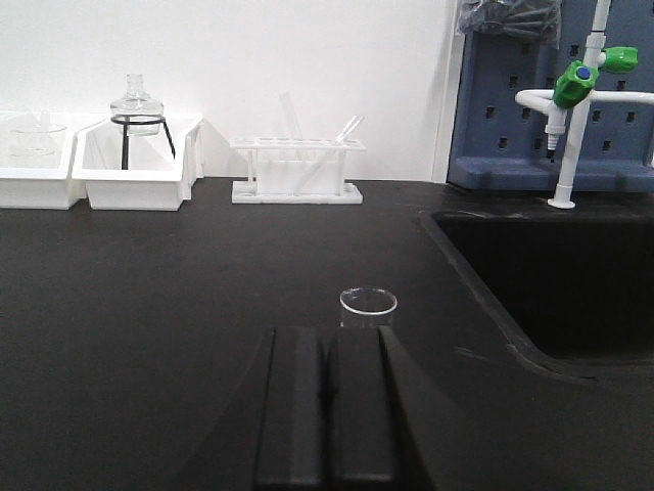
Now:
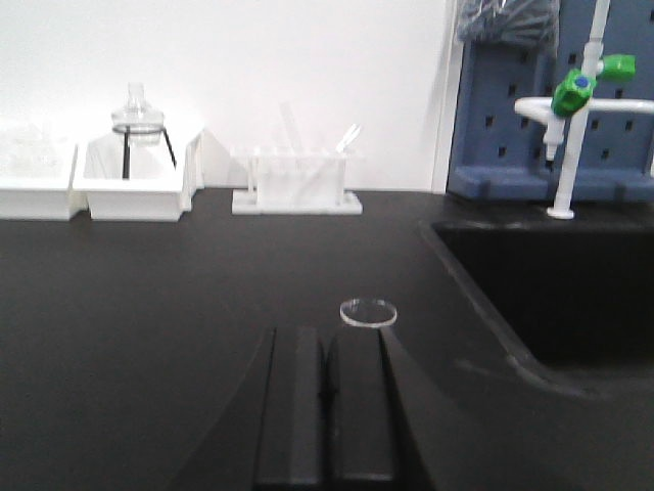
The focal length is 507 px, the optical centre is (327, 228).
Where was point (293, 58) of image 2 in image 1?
[293, 48]
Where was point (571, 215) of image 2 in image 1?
[572, 205]
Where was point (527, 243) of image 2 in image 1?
[528, 234]
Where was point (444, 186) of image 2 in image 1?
[444, 177]
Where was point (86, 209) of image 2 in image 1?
[85, 198]
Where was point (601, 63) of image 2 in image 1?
[603, 55]
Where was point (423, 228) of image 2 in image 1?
[423, 218]
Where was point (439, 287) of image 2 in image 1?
[440, 277]
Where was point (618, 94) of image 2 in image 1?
[620, 85]
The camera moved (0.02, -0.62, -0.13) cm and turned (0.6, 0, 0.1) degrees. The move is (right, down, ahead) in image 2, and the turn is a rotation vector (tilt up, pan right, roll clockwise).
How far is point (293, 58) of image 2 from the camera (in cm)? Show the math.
In image 1: (293, 48)
Lens distortion: small
With the camera's turn undone = (293, 48) rotated by (-0.6, 0, -0.1) degrees = (293, 54)
Shift in y = 54 - 58 = -4 px, too small to triangulate
Estimated depth: about 90.0 cm
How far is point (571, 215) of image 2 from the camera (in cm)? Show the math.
In image 1: (572, 205)
Lens distortion: small
With the camera's turn undone = (572, 205) rotated by (-0.6, 0, -0.1) degrees = (572, 210)
Shift in y = 210 - 215 = -5 px, too small to triangulate
Estimated depth: about 86.1 cm
